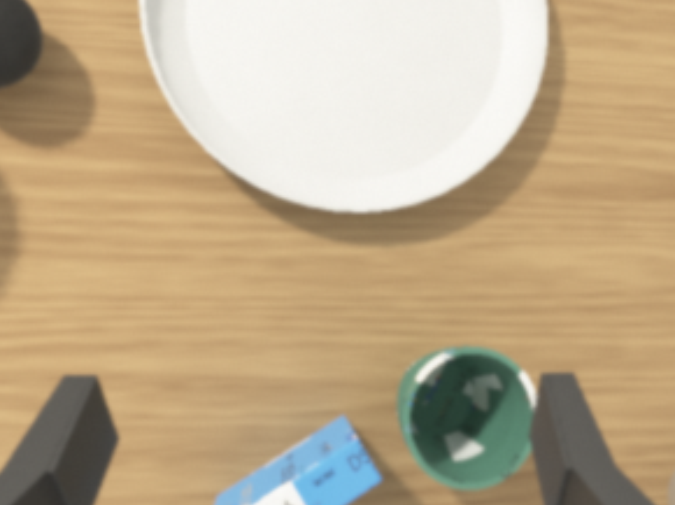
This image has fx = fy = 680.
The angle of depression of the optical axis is 84°.
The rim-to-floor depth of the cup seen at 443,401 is 5 centimeters.
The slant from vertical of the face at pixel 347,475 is 90°.
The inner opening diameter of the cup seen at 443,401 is 5 centimeters.
